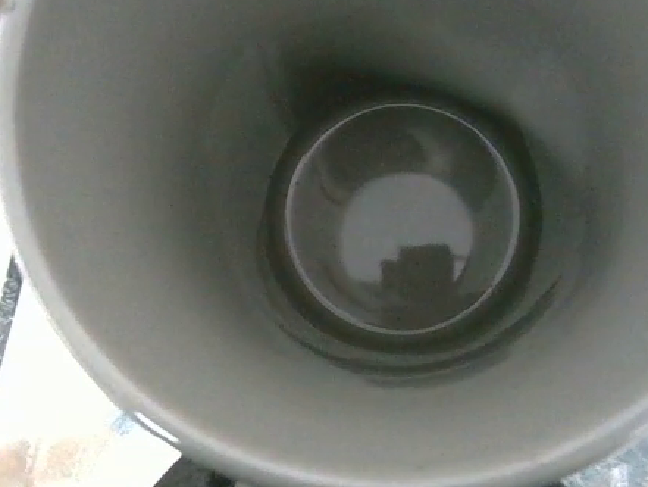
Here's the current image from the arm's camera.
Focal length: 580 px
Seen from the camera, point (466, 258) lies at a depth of 15.0 cm.
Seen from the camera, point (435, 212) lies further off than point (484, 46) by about 3.9 cm.
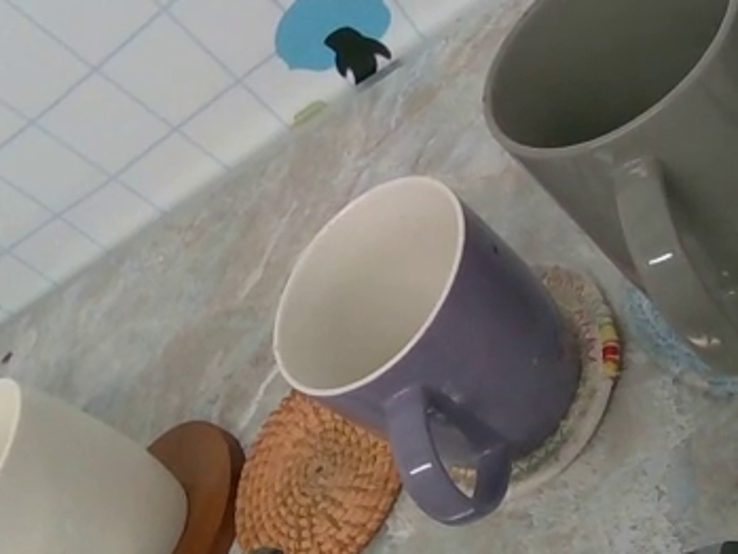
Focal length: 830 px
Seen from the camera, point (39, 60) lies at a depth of 62.2 cm.
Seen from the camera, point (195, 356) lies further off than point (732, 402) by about 26.3 cm.
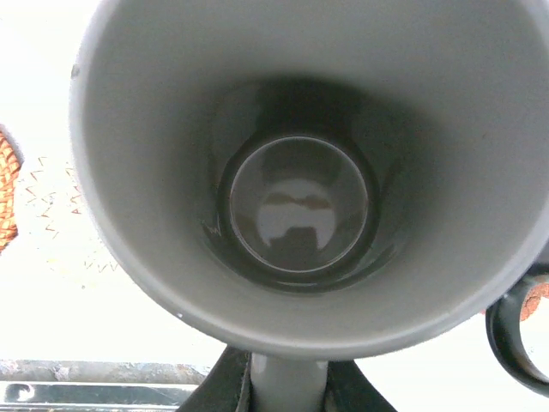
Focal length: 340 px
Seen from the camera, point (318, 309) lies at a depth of 7.3 cm.
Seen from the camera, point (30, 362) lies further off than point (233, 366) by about 12.0 cm.
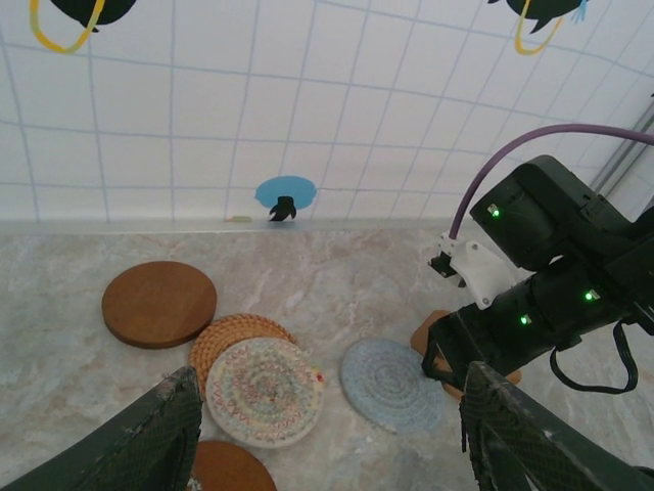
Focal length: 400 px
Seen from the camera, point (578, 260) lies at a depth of 27.6 cm.
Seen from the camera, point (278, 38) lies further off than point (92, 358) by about 8.3 cm.
